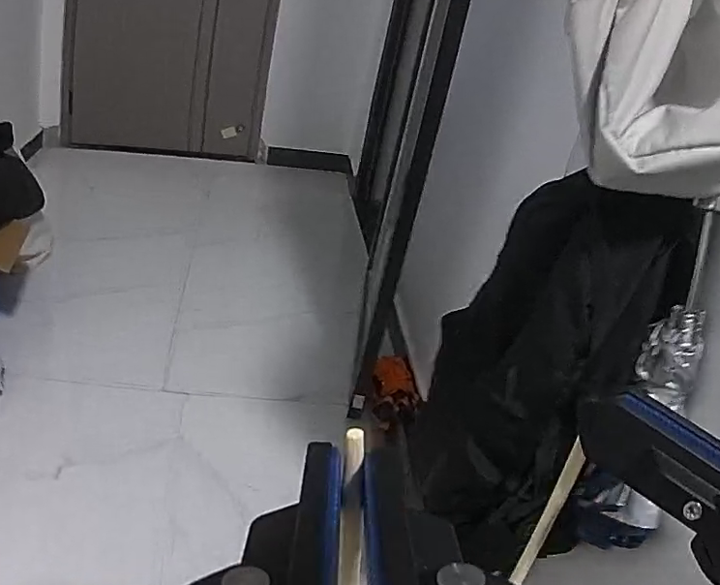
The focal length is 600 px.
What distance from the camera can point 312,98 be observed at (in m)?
2.37

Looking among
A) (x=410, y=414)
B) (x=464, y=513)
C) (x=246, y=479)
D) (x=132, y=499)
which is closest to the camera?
(x=464, y=513)

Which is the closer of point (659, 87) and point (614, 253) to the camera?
point (659, 87)

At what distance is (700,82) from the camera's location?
39.8 cm

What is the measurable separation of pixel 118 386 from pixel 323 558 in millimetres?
1232

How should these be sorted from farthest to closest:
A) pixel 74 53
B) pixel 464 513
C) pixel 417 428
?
1. pixel 74 53
2. pixel 417 428
3. pixel 464 513

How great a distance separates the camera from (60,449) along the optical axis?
1011 millimetres

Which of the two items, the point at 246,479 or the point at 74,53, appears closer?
the point at 246,479

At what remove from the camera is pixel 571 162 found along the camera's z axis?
29.11 inches

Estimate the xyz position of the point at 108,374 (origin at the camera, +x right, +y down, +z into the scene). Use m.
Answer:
(-0.549, 0.176, 1.217)

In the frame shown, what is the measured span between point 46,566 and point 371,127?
74.24 inches

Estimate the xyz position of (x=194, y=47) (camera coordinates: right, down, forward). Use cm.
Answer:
(-65.7, -98.6, 218.8)

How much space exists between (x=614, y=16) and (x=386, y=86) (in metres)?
1.88

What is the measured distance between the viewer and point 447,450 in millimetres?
608

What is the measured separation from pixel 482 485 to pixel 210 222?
1.55 m

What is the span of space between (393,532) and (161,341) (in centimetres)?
135.3

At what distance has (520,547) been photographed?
539mm

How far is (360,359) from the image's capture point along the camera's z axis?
47.39 inches

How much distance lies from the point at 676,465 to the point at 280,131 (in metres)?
2.46

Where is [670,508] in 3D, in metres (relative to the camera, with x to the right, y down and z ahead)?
(0.076, 0.051, 0.124)

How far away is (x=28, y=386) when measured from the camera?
1.12m

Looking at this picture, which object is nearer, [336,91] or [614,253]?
[614,253]

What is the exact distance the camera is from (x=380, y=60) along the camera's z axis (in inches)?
84.58
